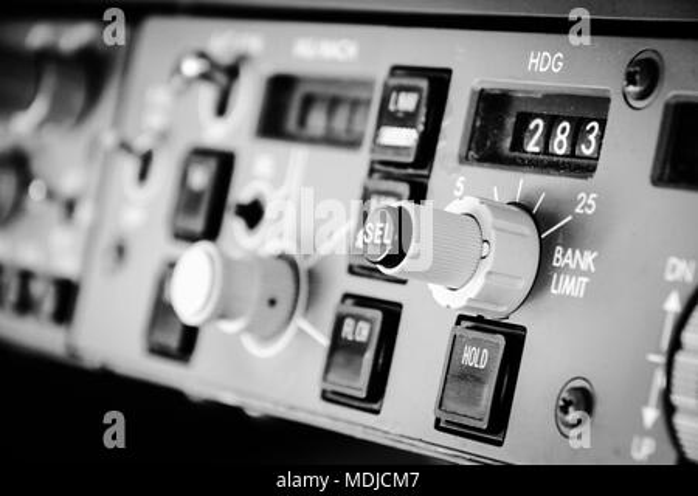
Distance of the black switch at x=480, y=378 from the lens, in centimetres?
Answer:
26.6 cm.
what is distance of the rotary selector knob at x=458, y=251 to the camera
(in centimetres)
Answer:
25.6 cm.
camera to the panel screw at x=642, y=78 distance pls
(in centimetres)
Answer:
26.0 cm.
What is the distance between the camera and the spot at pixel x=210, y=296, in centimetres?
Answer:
28.4 cm.
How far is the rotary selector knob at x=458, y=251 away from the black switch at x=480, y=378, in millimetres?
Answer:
24 mm.
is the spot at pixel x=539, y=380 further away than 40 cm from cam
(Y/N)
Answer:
N.
